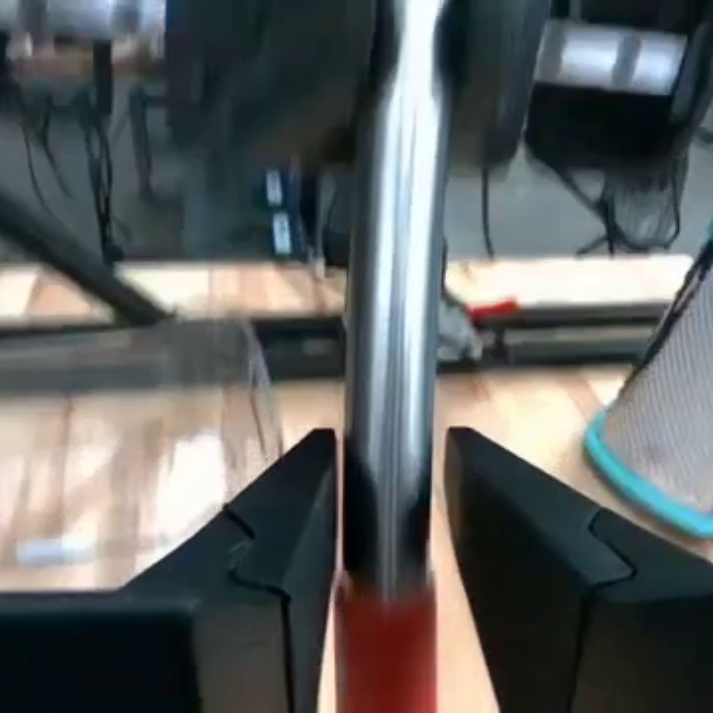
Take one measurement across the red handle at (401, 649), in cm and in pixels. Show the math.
Real size ~ 1.5 cm
Endpoints: (337, 649), (436, 649)
Apparent size = 436 - 337 = 99 px
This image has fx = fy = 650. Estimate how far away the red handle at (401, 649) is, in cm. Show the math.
Depth = focal length * real size / apparent size = 650 * 1.5 / 99 = 9.8 cm
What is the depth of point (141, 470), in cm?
44.4
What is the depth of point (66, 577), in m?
0.370
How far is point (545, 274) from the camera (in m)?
0.685
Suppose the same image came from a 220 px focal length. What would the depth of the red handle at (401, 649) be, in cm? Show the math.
Depth = focal length * real size / apparent size = 220 * 1.5 / 99 = 3.3 cm
